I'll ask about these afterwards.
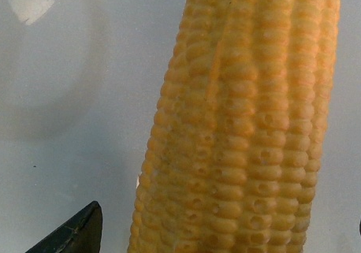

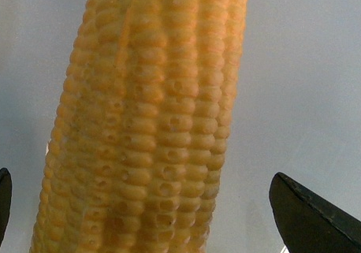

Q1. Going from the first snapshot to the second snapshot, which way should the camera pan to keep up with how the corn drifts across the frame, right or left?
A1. left

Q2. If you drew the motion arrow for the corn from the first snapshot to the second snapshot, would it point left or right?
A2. left

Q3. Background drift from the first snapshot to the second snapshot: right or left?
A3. left

